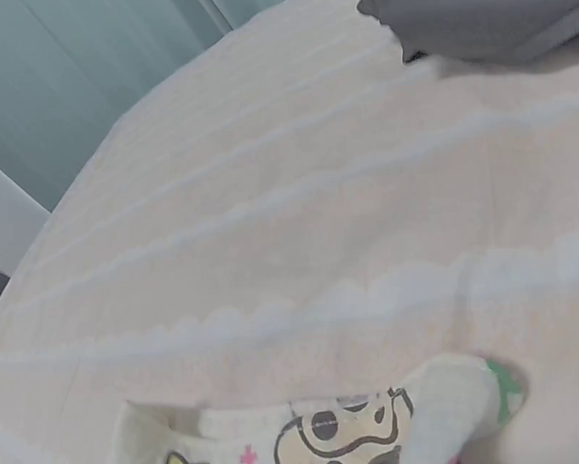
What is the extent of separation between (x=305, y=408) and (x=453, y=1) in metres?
0.174

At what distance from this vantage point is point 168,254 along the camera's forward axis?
246 mm

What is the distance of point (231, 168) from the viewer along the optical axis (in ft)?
0.896

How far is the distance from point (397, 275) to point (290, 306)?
1.74 inches

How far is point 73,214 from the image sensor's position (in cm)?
61.5

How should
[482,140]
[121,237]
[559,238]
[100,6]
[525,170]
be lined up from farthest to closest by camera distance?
[100,6], [121,237], [482,140], [525,170], [559,238]

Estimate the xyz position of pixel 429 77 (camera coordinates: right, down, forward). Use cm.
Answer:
(7.4, -8.8, 19.2)

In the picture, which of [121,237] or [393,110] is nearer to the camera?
[393,110]

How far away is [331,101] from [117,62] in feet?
4.986

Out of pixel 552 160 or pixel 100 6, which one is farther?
pixel 100 6

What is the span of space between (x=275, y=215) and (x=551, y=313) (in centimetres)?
13.9

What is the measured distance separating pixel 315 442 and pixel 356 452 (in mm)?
13

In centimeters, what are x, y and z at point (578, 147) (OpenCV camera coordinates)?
(9.6, -3.1, 10.0)

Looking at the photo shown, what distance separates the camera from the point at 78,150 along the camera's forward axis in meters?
1.869

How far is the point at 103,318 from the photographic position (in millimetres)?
256

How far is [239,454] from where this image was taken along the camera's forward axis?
4.07 inches

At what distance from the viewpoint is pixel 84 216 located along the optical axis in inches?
20.84

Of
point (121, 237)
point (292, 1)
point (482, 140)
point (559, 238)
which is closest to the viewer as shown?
point (559, 238)

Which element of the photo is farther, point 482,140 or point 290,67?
point 290,67

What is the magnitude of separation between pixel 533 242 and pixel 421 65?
0.156m

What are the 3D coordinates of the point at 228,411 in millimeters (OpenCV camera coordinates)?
(-23, 59, 120)

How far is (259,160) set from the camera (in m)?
0.252

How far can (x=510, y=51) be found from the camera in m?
0.141
